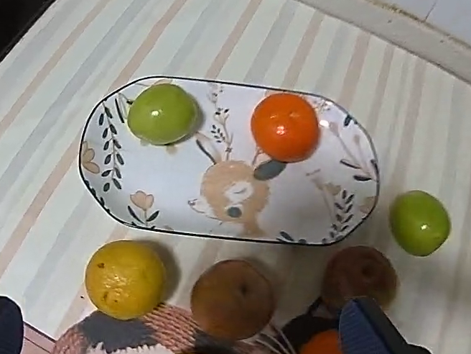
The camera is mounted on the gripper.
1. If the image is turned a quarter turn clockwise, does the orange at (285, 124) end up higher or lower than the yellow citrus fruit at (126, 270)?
lower
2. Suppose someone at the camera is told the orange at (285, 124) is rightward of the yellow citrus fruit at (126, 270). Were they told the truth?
yes
